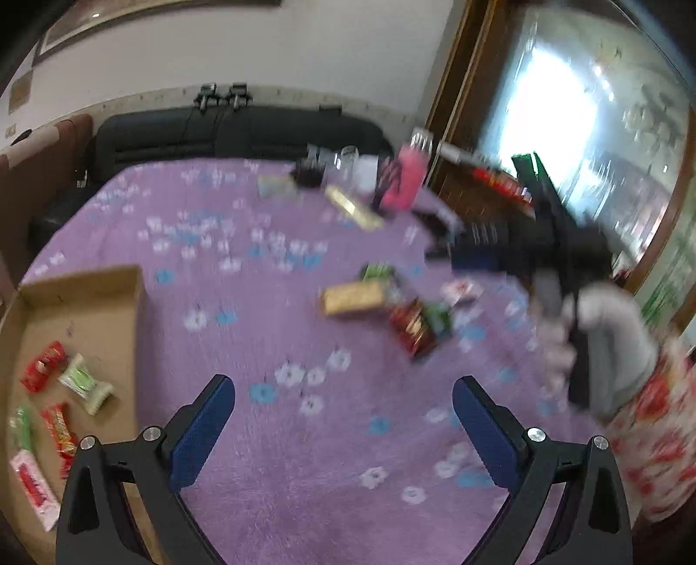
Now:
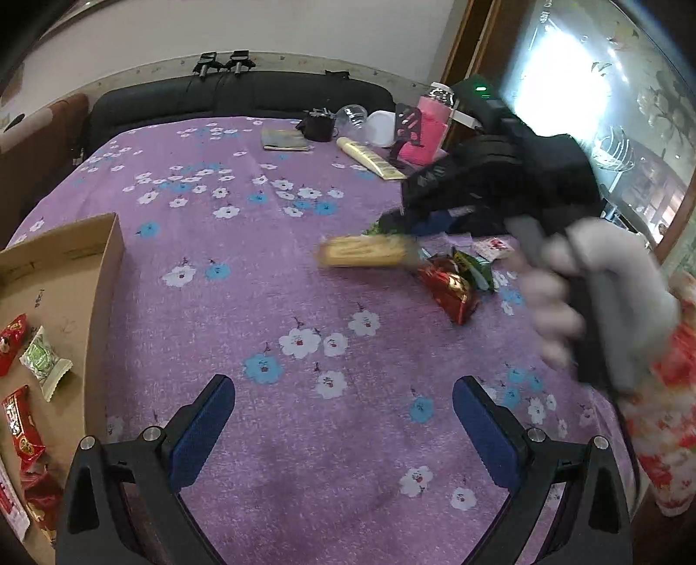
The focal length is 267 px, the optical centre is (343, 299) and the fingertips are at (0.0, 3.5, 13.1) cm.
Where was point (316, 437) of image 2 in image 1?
[299, 444]
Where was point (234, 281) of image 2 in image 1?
[239, 326]
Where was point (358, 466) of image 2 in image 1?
[328, 465]
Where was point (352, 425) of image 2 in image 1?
[325, 435]
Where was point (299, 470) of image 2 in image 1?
[286, 466]
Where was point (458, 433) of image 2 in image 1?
[410, 444]
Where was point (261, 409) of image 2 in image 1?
[260, 422]
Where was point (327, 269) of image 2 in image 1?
[314, 316]
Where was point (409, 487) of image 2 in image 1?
[367, 482]
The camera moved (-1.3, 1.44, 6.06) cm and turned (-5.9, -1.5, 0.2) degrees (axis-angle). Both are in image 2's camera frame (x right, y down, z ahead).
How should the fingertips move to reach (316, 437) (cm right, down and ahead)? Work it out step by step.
Same point in image 1: (299, 444)
Lens distortion: too large to triangulate
Depth ≈ 13.3 cm
Right of the camera ≈ -1.5 cm
Down from the camera ≈ 7.6 cm
From the fingertips = (right, down, depth) - fingertips = (-1.5, 7.6, 13.3) - (0.0, 3.5, 13.1) = (-1.5, 4.1, 0.2) cm
Between the fingers? no
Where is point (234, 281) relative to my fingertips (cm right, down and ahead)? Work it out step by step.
Same point in image 1: (239, 326)
Lens distortion: too large to triangulate
Depth ≈ 19.0 cm
Right of the camera ≈ -8.3 cm
Down from the camera ≈ -1.4 cm
From the fingertips = (right, down, depth) - fingertips = (-8.3, -1.4, 19.0) - (0.0, 3.5, 13.1) = (-8.3, -4.9, 5.9) cm
Between the fingers? no
